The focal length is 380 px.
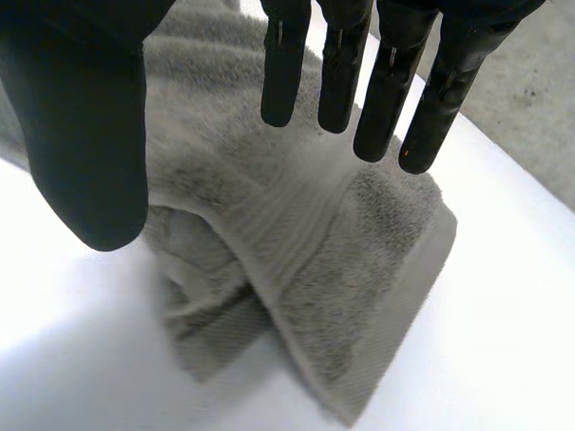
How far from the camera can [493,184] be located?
438 mm

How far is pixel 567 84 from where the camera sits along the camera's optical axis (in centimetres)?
49.4

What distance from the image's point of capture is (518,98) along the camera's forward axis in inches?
20.94

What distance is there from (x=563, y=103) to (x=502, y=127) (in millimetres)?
75

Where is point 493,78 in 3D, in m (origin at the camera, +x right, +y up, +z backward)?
(0.299, 0.199, -0.544)

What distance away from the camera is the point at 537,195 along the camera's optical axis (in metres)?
0.498

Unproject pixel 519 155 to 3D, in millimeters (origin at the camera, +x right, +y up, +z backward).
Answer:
(339, 88, -551)

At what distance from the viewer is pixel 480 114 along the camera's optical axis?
1.863 ft

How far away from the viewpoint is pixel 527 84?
52.0 cm

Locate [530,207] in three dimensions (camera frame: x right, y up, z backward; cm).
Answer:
(29.2, 1.0, -45.2)

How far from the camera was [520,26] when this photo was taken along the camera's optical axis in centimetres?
50.7

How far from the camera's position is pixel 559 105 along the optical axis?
506 millimetres

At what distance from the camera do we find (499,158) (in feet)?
1.723
